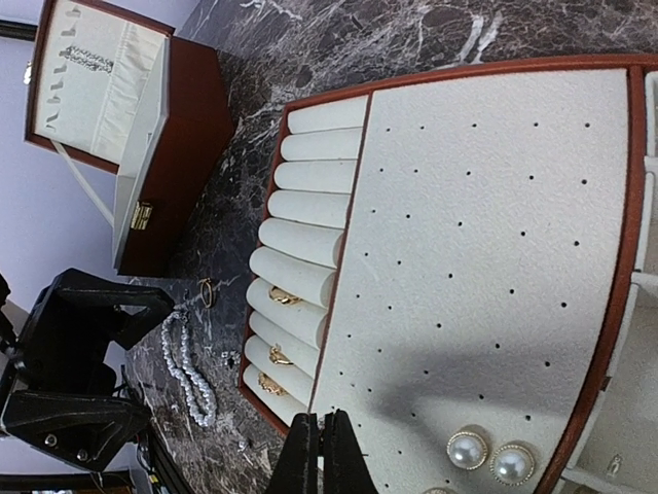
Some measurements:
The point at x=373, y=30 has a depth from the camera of 15.7 centimeters.
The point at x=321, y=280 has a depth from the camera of 13.3 centimeters.
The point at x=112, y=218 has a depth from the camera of 40.8 centimeters.
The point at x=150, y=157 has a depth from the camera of 26.4 centimeters.
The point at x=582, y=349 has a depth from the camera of 6.2 centimeters.
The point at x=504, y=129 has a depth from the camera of 8.2 centimeters.
